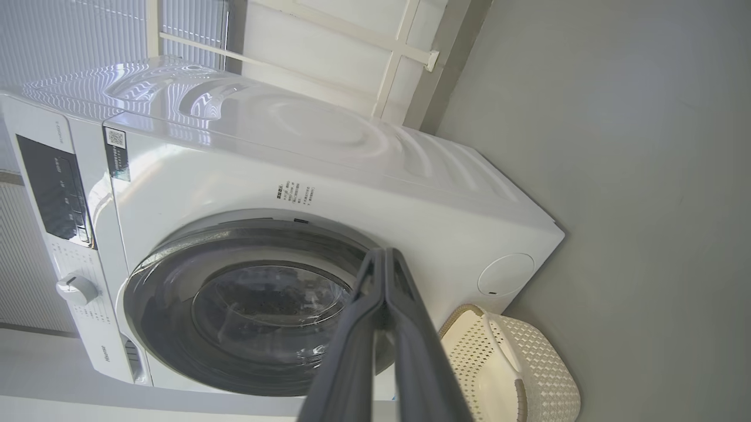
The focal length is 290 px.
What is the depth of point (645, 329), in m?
0.361
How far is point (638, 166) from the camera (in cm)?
40.7
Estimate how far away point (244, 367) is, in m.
0.565
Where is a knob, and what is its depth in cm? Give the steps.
Position in the image: (76, 289)
Edges: (64, 277), (90, 301)
Size in pixels = sqrt((90 - 64)^2 + (301 - 277)^2) = 35 px
True size ≈ 5.1 cm
Distance from the camera = focal length * true size / size in pixels = 290 * 5.1 / 35 = 42.3 cm
